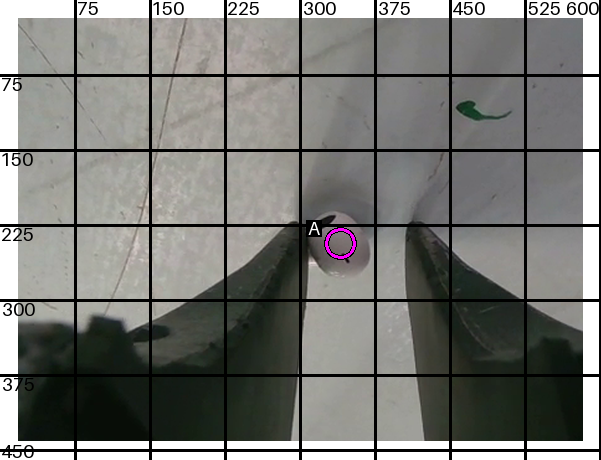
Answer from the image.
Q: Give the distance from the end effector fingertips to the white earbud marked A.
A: About 0.6 cm
